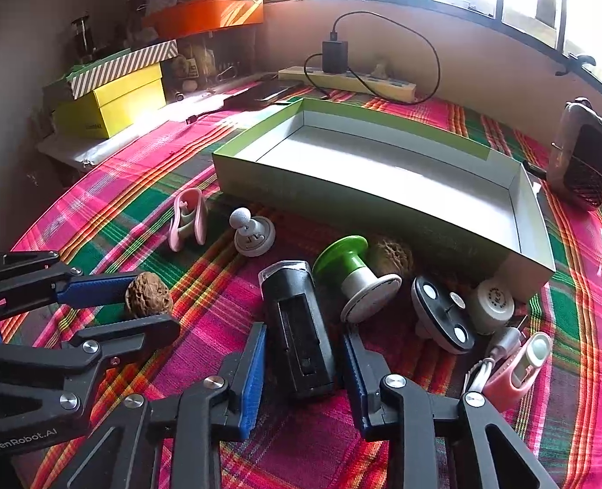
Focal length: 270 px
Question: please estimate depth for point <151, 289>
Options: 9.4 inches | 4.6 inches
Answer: 4.6 inches

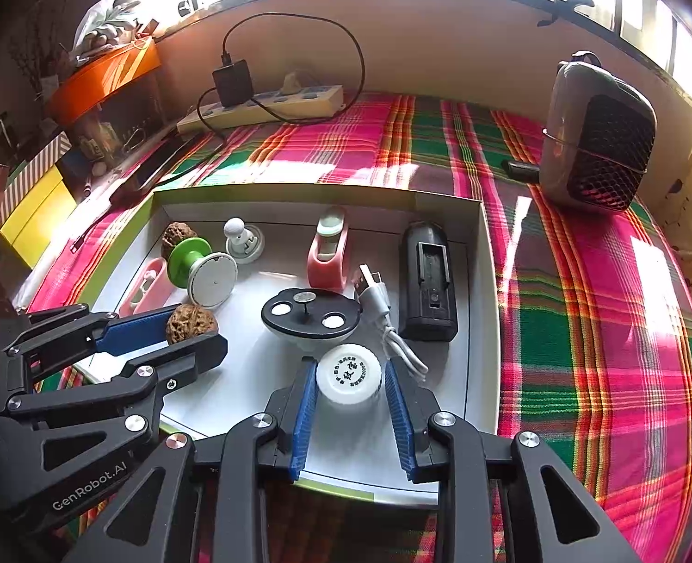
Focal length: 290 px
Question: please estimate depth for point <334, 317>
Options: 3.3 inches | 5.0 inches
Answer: 5.0 inches

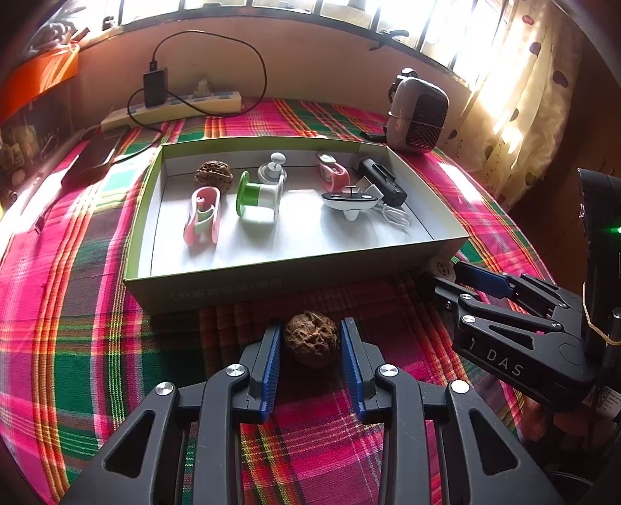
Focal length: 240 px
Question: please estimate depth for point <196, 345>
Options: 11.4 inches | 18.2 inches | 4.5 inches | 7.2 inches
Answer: 4.5 inches

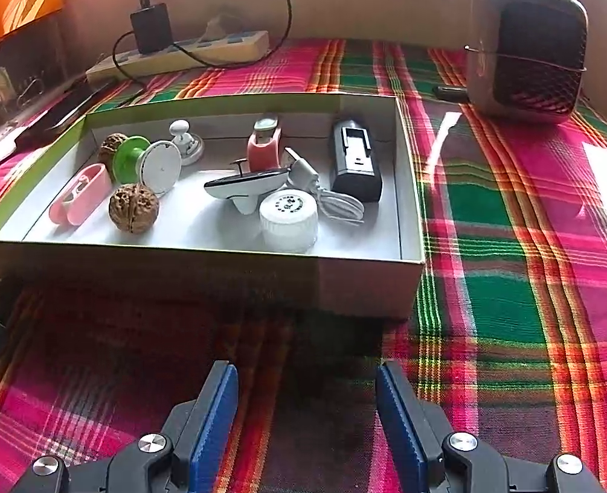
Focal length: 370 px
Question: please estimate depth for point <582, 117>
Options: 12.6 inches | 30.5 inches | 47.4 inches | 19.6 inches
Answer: 12.6 inches

